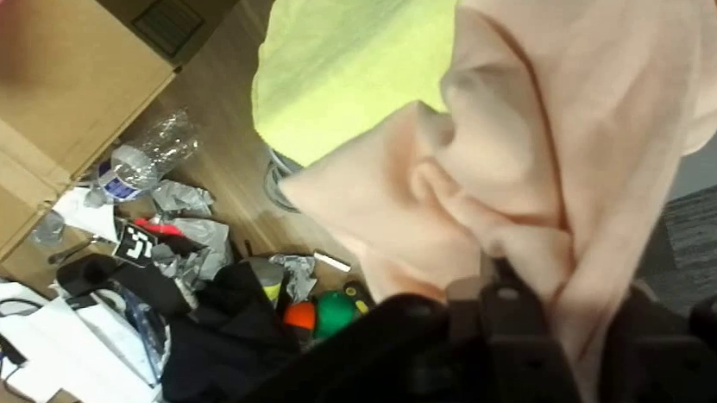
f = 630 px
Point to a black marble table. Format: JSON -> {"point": null}
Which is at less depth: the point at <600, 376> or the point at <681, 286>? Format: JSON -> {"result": "point at <600, 376>"}
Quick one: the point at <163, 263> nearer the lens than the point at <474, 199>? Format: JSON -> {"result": false}
